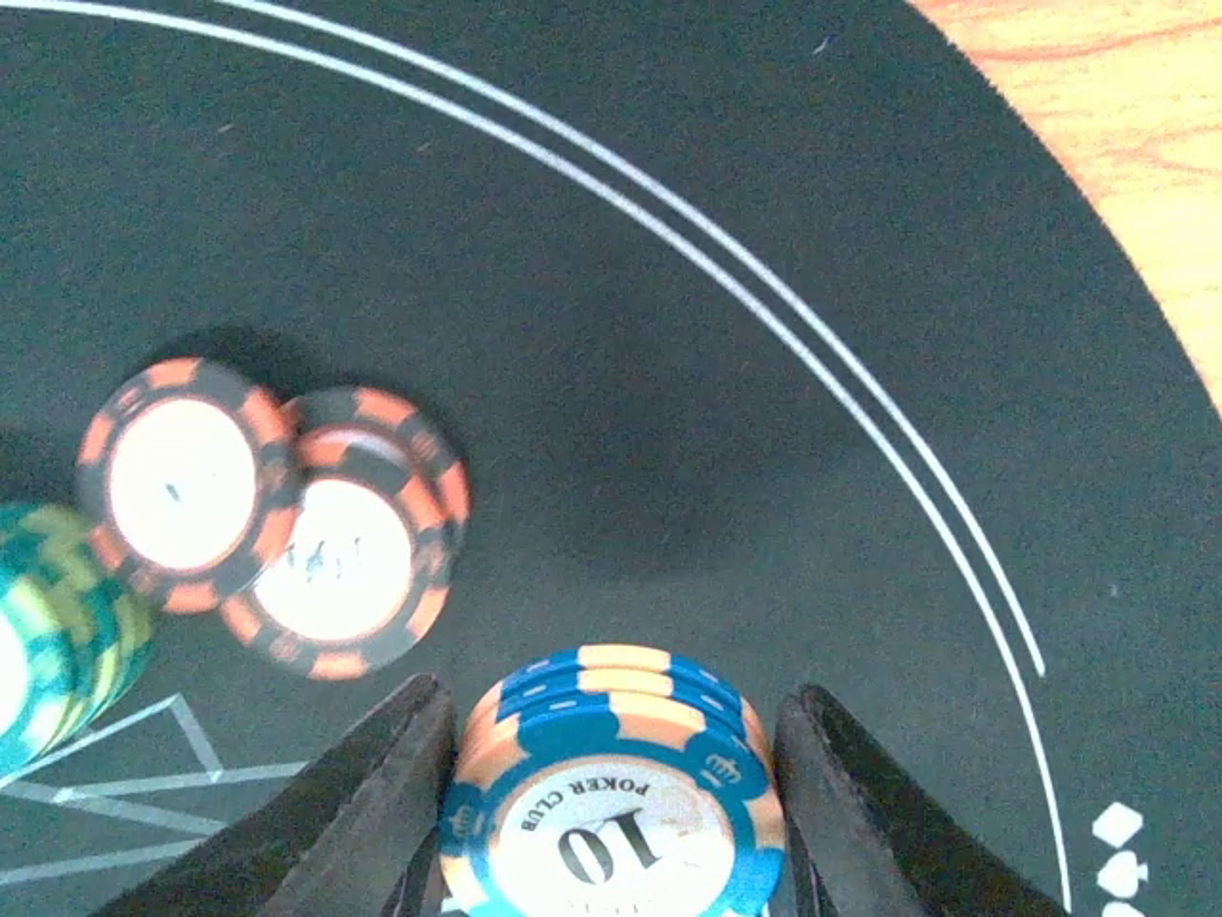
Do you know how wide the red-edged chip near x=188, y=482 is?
3.8 cm
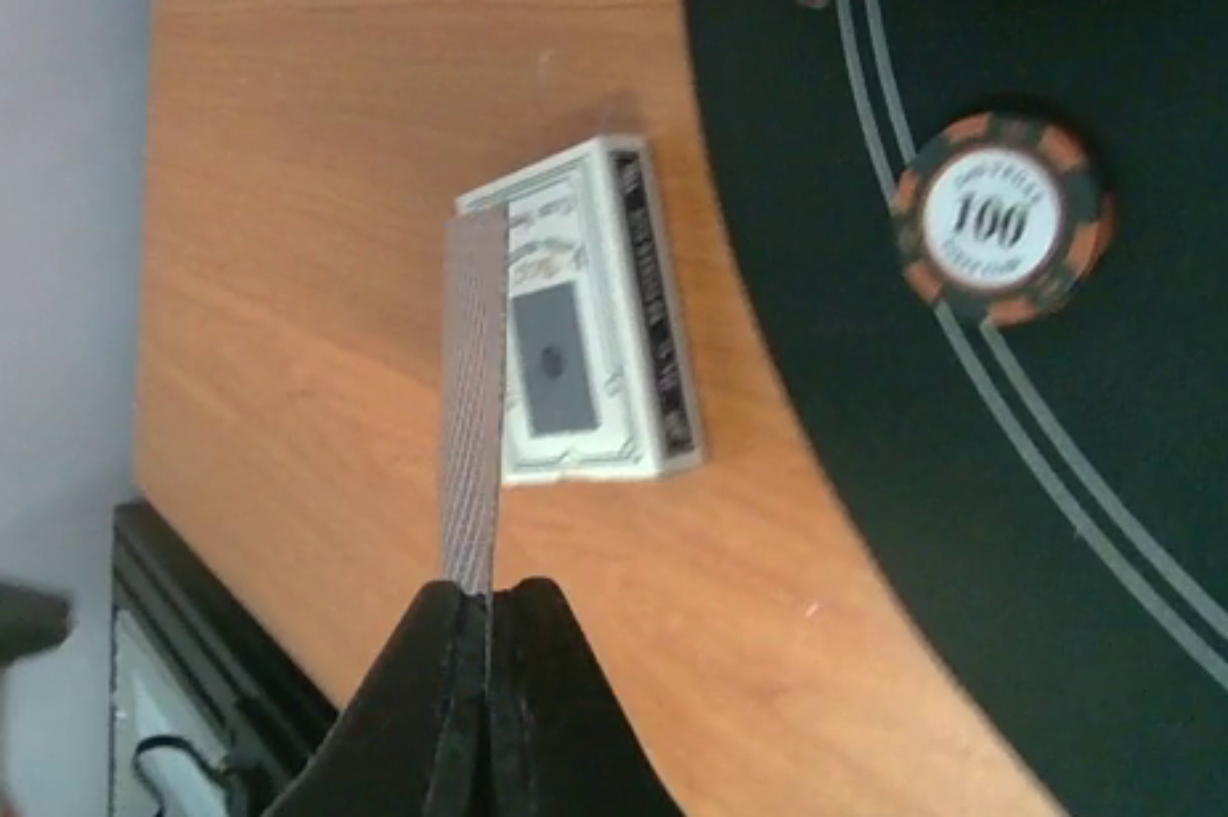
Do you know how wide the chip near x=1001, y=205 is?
3.8 cm
